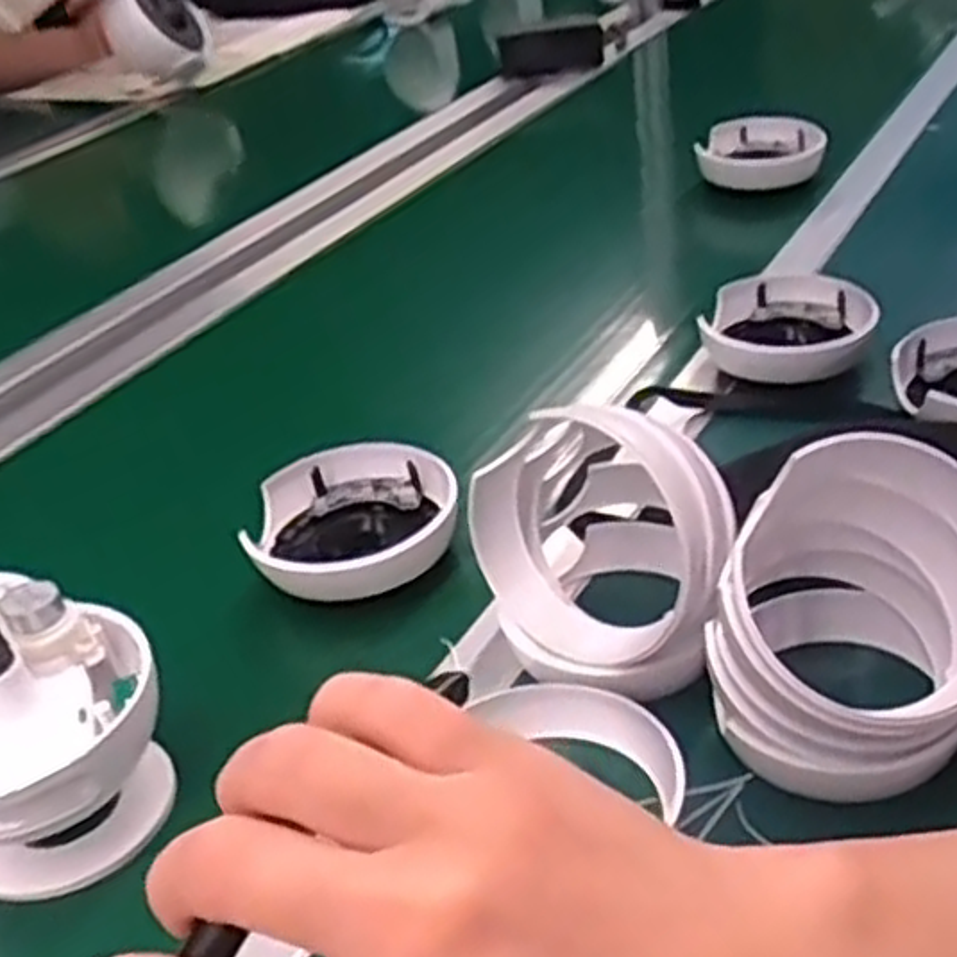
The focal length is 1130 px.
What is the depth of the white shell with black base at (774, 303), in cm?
76.6
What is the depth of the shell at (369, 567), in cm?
62.9
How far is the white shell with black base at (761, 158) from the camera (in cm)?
105.3
